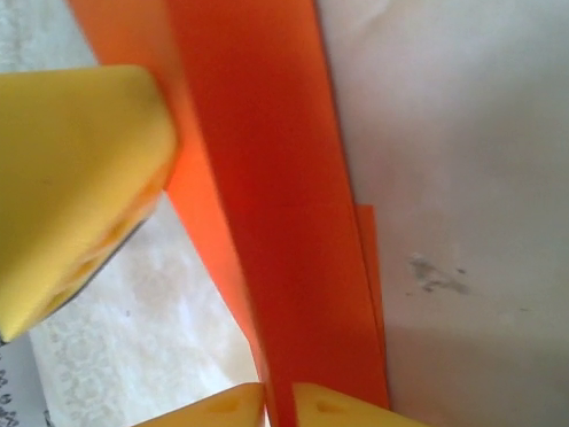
Which horizontal and vertical shift centers the end effector on the folded layers @ (x=277, y=183) (centimeters)? Positive means right and up.
(-0.1, 4.3)
What distance separates the folded layers @ (x=277, y=183) from the camera (centimeters)?
8.8
